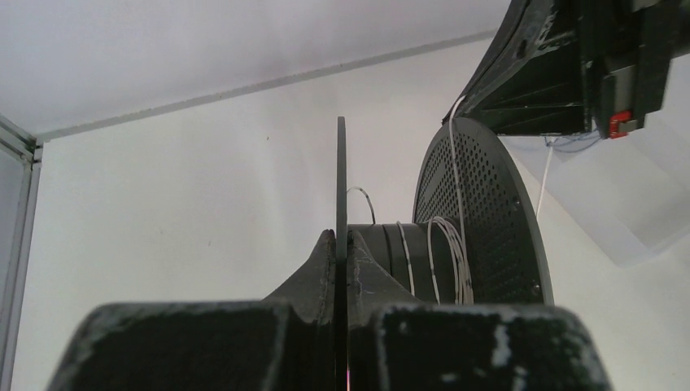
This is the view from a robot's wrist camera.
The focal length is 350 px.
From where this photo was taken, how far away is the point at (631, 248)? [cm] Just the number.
41.4

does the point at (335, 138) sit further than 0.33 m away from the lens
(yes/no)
Yes.

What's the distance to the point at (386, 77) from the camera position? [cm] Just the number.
60.8

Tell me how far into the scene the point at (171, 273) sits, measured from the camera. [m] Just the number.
0.456

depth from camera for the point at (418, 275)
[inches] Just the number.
6.6

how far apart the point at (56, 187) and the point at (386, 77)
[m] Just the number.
0.548

